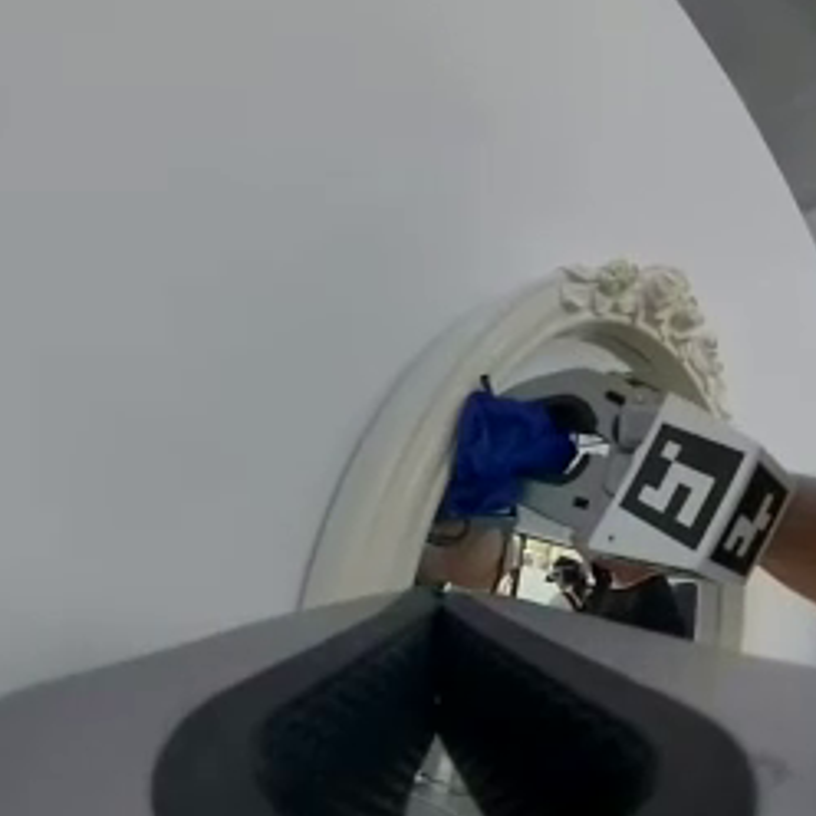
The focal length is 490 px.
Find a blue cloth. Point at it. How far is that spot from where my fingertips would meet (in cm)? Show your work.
Where the fingertips would meet: pixel (471, 576), depth ≈ 11.0 cm
Blue cloth: pixel (508, 439), depth ≈ 32.0 cm
Forward = object depth − fingertip depth = 32.0 − 11.0 = 21.0 cm
Right of the fingertips ≈ 3.9 cm
Down from the fingertips ≈ 0.6 cm
Total distance = √(forward² + right² + down²) = √(21.0² + 3.9² + 0.6²) = 21.4 cm
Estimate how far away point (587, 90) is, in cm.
65.0
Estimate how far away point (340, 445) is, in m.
0.325
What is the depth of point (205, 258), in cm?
29.7
